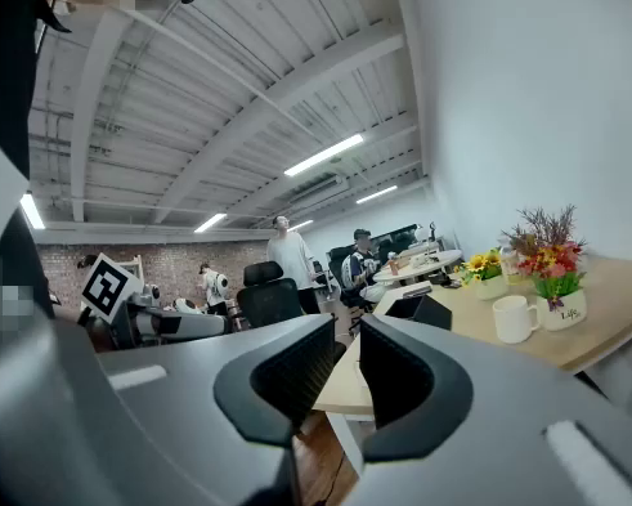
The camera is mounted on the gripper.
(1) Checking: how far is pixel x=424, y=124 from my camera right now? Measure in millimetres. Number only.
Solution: 2337
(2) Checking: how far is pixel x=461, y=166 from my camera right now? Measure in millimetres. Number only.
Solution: 1745
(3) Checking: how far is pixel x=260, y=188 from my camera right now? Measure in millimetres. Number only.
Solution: 4147
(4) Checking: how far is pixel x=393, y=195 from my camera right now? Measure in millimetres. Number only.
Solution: 4176
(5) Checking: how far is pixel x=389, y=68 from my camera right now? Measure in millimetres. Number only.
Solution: 1599
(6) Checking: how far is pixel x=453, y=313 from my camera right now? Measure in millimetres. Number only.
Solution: 601
